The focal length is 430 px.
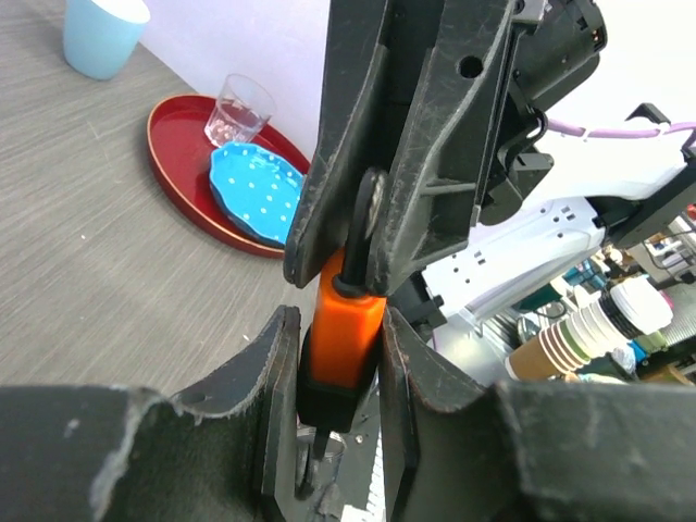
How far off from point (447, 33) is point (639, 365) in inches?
183.55

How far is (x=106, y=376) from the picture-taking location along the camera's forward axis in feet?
1.183

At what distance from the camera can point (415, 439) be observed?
61 mm

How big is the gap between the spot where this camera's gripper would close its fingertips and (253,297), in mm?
391

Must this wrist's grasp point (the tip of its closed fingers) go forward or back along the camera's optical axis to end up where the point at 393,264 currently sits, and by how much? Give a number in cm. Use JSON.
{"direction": "back", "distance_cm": 3.4}

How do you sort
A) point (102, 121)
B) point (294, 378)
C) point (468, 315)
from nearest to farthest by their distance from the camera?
1. point (294, 378)
2. point (102, 121)
3. point (468, 315)

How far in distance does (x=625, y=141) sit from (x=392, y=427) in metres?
0.386

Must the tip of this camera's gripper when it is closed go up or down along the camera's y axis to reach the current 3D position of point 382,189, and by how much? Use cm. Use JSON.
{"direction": "up", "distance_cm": 3.7}

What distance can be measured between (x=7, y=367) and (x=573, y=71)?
42.9 cm

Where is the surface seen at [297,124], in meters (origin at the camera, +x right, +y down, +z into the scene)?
(-0.091, -0.244, 0.749)

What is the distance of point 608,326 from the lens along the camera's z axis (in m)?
0.706

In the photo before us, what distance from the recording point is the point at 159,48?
70.7 cm

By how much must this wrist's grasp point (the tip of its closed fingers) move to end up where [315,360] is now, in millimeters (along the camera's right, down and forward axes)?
(-6, 10, -26)

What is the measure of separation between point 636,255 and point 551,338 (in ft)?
0.863

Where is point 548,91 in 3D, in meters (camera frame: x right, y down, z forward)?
(0.110, -0.094, 0.232)

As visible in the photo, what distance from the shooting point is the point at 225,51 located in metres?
0.703

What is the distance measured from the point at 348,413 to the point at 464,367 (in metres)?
0.663

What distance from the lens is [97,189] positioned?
0.465m

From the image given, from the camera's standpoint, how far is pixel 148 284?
43.9cm

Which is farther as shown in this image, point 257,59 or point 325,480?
point 257,59

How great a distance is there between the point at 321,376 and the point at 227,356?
354mm

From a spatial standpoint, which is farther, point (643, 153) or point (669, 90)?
point (669, 90)

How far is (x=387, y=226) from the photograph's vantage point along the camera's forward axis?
11.3 cm

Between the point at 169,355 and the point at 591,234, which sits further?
the point at 591,234

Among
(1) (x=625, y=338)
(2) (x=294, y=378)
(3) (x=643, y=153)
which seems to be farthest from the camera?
(1) (x=625, y=338)

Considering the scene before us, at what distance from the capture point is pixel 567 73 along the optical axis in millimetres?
222

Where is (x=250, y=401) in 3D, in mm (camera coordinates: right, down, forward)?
(-16, 22, 68)
